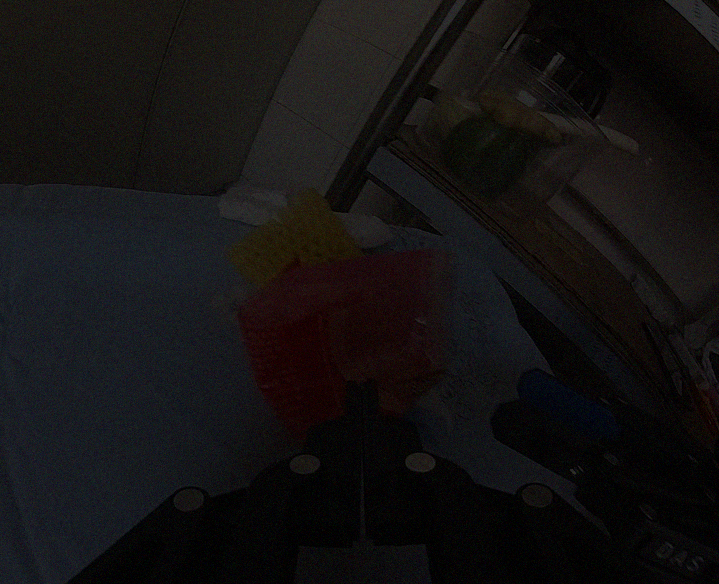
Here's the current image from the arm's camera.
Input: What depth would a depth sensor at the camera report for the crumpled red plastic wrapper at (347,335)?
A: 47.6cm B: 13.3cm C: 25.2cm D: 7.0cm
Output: B
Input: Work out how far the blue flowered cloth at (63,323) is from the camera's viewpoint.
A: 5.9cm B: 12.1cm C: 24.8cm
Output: B
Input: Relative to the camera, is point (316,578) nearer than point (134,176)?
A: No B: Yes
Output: B
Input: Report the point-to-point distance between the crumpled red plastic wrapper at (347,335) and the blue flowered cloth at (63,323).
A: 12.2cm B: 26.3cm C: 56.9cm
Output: A
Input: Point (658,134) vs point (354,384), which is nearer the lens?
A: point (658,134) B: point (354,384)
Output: B
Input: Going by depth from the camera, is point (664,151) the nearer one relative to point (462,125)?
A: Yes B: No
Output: B
